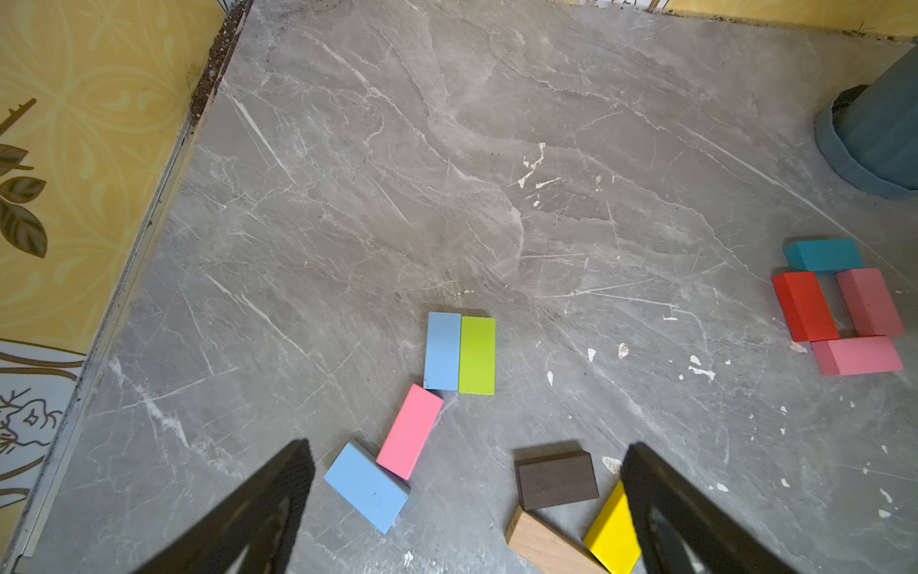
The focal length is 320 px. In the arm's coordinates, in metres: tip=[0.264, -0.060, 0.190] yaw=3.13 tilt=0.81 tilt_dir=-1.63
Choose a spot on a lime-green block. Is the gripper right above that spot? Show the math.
Lime-green block: at (479, 327)
Spot straight below the gripper: (450, 420)
Offset right in the image ≈ 0.024 m
Offset up in the image ≈ 0.070 m
Image right, in the arm's axes = (cos(yaw), sin(yaw)) = (cos(3.13), sin(3.13)) = (-1.000, 0.012)
Image up, in the arm's axes = (-sin(yaw), cos(yaw)) = (-0.012, -1.000)
Move = offset right × image right + offset up × image up = 0.024 × (-1.000, 0.012) + 0.070 × (-0.012, -1.000) = (-0.025, -0.070) m
New position = tip + move = (0.264, -0.060) + (-0.025, -0.070) = (0.239, -0.130) m
Length of the move = √((-0.025)² + (-0.070)²) = 0.074 m
Lined up (within 0.02 m)? 0.074 ≥ 0.02, so no
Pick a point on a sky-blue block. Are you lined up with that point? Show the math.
Sky-blue block: at (365, 483)
Spot straight below the gripper: (450, 420)
Offset right in the image ≈ -0.065 m
Offset up in the image ≈ -0.040 m
Image right, in the arm's axes = (cos(yaw), sin(yaw)) = (cos(3.13), sin(3.13)) = (-1.000, 0.012)
Image up, in the arm's axes = (-sin(yaw), cos(yaw)) = (-0.012, -1.000)
Move = offset right × image right + offset up × image up = -0.065 × (-1.000, 0.012) + (-0.040) × (-0.012, -1.000) = (0.065, 0.039) m
New position = tip + move = (0.264, -0.060) + (0.065, 0.039) = (0.329, -0.021) m
Length of the move = √(0.065² + 0.039²) = 0.076 m
Lined up (within 0.02 m)? 0.076 ≥ 0.02, so no
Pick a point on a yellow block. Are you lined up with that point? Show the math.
Yellow block: at (610, 539)
Spot straight below the gripper: (450, 420)
Offset right in the image ≈ 0.118 m
Offset up in the image ≈ -0.076 m
Image right, in the arm's axes = (cos(yaw), sin(yaw)) = (cos(3.13), sin(3.13)) = (-1.000, 0.012)
Image up, in the arm's axes = (-sin(yaw), cos(yaw)) = (-0.012, -1.000)
Move = offset right × image right + offset up × image up = 0.118 × (-1.000, 0.012) + (-0.076) × (-0.012, -1.000) = (-0.117, 0.077) m
New position = tip + move = (0.264, -0.060) + (-0.117, 0.077) = (0.147, 0.017) m
Length of the move = √((-0.117)² + 0.077²) = 0.140 m
Lined up (within 0.02 m)? 0.140 ≥ 0.02, so no
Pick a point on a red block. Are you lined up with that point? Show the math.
Red block: at (804, 305)
Spot straight below the gripper: (450, 420)
Offset right in the image ≈ 0.329 m
Offset up in the image ≈ 0.092 m
Image right, in the arm's axes = (cos(yaw), sin(yaw)) = (cos(3.13), sin(3.13)) = (-1.000, 0.012)
Image up, in the arm's axes = (-sin(yaw), cos(yaw)) = (-0.012, -1.000)
Move = offset right × image right + offset up × image up = 0.329 × (-1.000, 0.012) + 0.092 × (-0.012, -1.000) = (-0.330, -0.088) m
New position = tip + move = (0.264, -0.060) + (-0.330, -0.088) = (-0.066, -0.148) m
Length of the move = √((-0.330)² + (-0.088)²) = 0.342 m
Lined up (within 0.02 m)? 0.342 ≥ 0.02, so no
